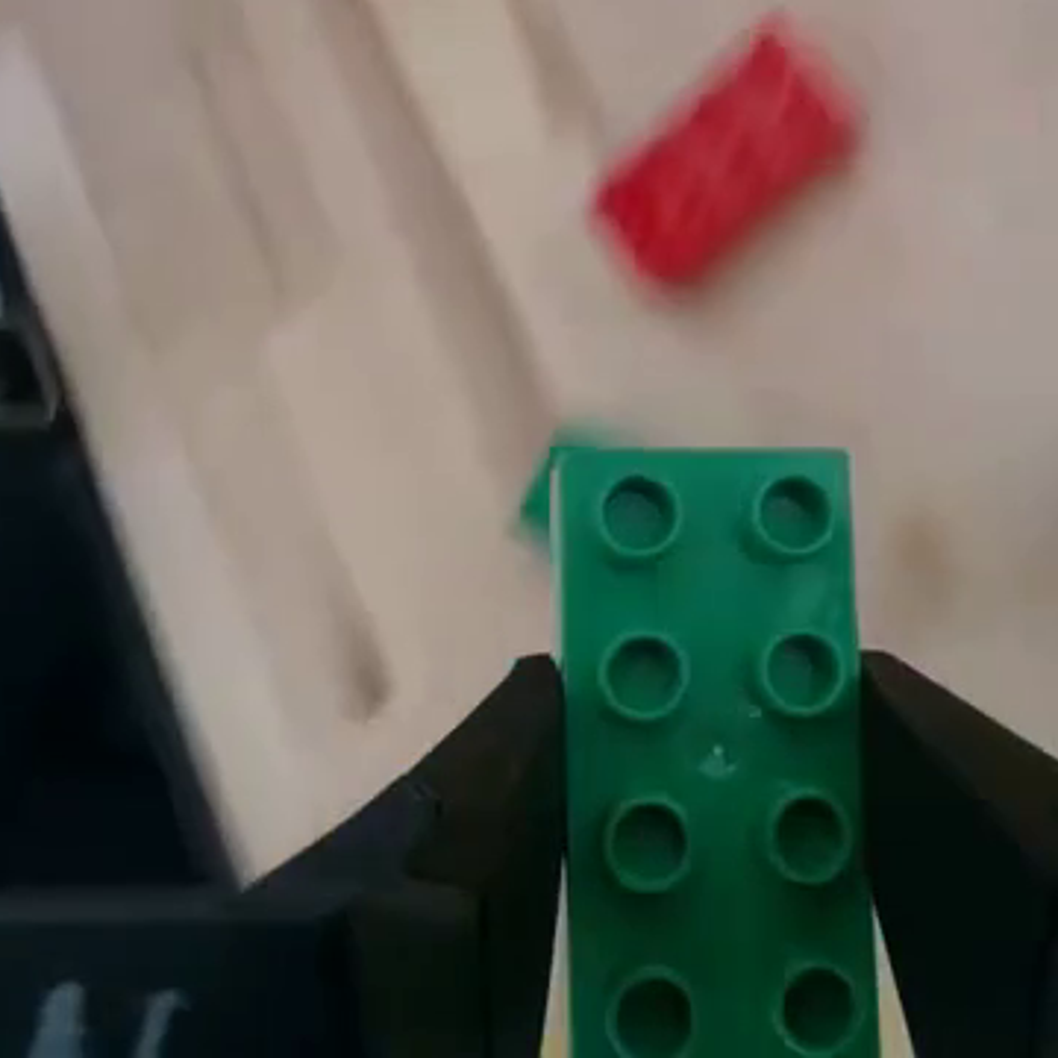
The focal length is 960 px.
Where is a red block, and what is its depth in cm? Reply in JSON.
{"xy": [762, 130], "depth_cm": 22.3}
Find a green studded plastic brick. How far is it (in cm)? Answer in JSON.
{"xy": [724, 965], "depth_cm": 9.3}
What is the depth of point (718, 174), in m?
0.229
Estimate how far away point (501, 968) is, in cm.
6.9
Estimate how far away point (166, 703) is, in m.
0.358
